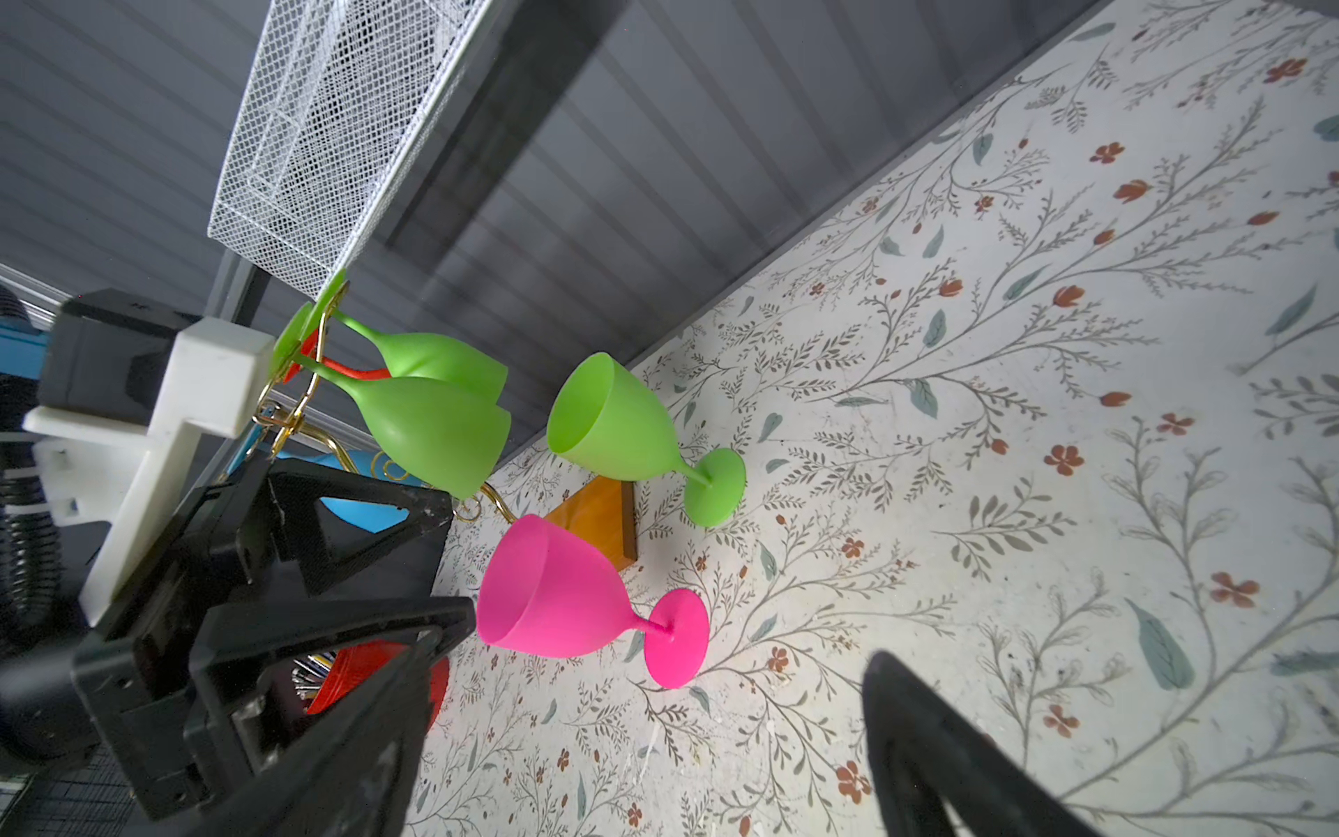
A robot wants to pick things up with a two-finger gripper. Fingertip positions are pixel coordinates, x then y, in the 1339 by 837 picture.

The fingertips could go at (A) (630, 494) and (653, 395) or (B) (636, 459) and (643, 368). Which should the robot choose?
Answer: B

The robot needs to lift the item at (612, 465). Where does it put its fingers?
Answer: [[587, 480], [646, 375]]

